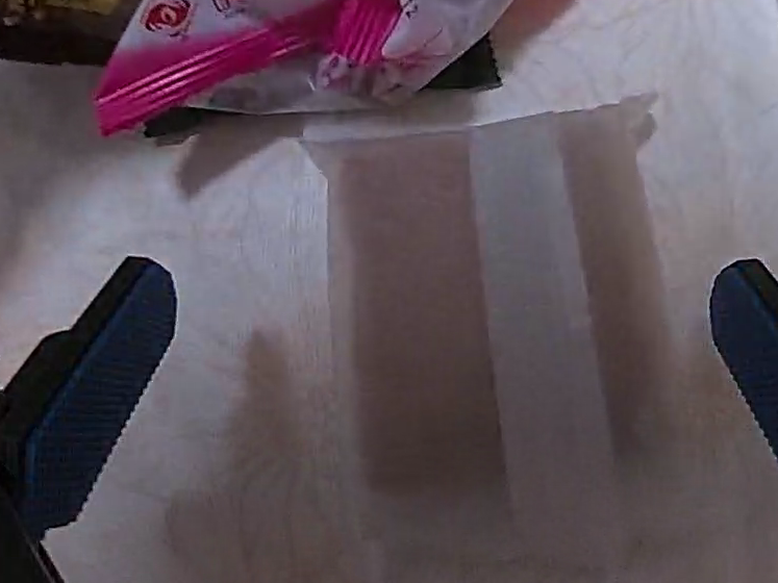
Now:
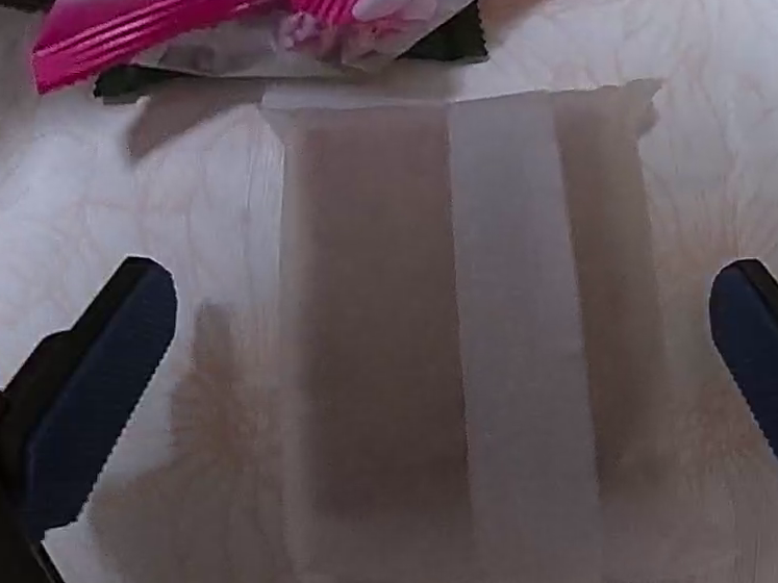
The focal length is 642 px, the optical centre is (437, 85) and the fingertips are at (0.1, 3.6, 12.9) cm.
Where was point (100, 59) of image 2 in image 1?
[155, 104]
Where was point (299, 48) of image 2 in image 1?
[334, 85]
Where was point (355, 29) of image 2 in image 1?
[383, 66]
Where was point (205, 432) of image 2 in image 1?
[267, 429]
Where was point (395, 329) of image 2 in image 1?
[430, 329]
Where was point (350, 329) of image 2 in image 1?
[391, 330]
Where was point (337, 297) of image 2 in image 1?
[378, 302]
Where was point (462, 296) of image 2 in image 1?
[488, 296]
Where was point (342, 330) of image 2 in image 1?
[384, 331]
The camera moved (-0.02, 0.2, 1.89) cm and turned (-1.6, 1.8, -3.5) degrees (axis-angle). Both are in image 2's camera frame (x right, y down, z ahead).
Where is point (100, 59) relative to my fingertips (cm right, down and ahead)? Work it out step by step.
In image 1: (155, 104)
Lens distortion: too large to triangulate
Depth by eye ≈ 11.9 cm
Right of the camera ≈ -7.0 cm
Down from the camera ≈ -0.5 cm
From the fingertips = (right, down, depth) − fingertips = (-7.0, -0.5, 11.9) − (0.1, 3.6, 12.9) = (-7.1, -4.1, -1.0) cm
Between the fingers? no
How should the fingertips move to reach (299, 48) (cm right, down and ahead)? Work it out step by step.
In image 1: (334, 85)
Lens distortion: too large to triangulate
Depth by eye ≈ 13.3 cm
Right of the camera = (x − centre x) × depth / focal length = (299 − 437) × 13.3 / 642 = -2.9 cm
Down from the camera = (y − centre y) × depth / focal length = (48 − 85) × 13.3 / 642 = -0.8 cm
From the fingertips = (right, down, depth) − fingertips = (-2.9, -0.8, 13.3) − (0.1, 3.6, 12.9) = (-3.0, -4.4, 0.4) cm
Between the fingers? no
